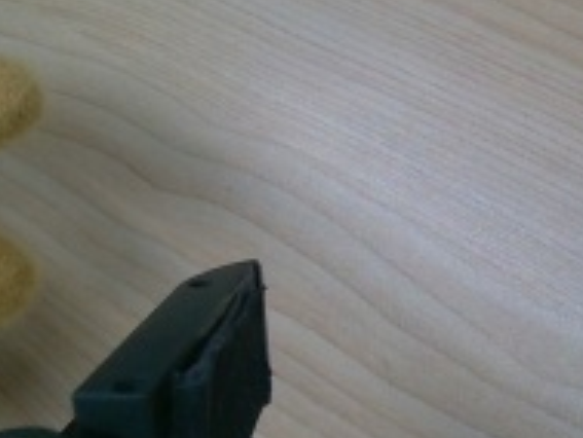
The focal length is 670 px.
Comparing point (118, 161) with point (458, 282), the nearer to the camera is point (458, 282).
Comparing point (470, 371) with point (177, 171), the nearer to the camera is point (470, 371).
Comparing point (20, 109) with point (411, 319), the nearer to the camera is point (20, 109).
